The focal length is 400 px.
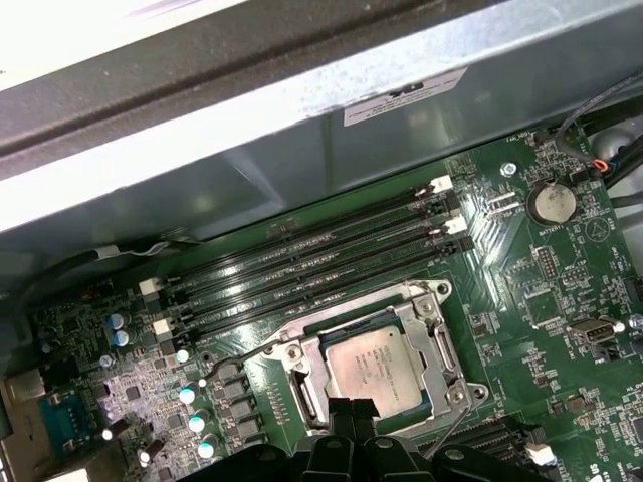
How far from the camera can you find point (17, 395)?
0.181m

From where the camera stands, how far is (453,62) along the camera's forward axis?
0.183ft

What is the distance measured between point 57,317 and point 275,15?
0.214 meters

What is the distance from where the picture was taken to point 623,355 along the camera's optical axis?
19.9 centimetres

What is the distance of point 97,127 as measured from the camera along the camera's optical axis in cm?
5.6

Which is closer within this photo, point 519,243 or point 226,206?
point 226,206

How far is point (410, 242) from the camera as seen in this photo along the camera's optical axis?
20.0 cm

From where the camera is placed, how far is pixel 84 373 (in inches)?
8.13

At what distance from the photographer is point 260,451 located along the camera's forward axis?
0.107 meters

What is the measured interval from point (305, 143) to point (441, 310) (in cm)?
13.2

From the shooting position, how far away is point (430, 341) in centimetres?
19.5

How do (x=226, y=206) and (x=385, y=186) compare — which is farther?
(x=385, y=186)

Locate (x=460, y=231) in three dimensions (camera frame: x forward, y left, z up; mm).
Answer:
(199, -70, 8)

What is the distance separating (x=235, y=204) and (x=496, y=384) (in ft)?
0.513

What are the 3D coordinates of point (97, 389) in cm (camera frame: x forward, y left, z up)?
(20.5, 11.6, -7.4)

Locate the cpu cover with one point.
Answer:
(427,332)

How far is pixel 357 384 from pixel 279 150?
0.437ft
